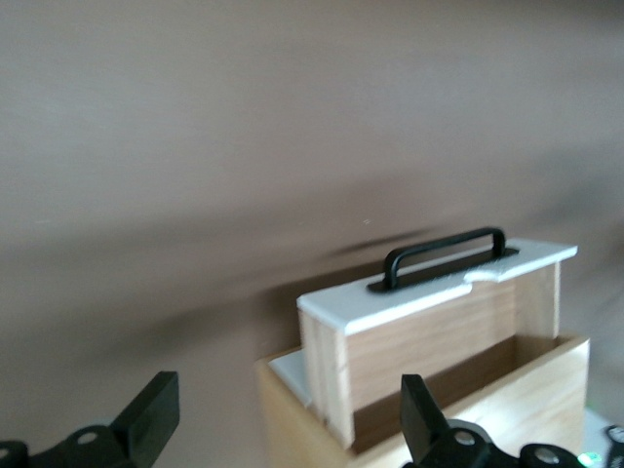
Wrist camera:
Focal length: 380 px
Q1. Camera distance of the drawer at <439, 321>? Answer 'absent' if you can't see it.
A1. 45.3 cm.

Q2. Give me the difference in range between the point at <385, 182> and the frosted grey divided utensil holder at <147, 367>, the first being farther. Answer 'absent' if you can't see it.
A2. absent

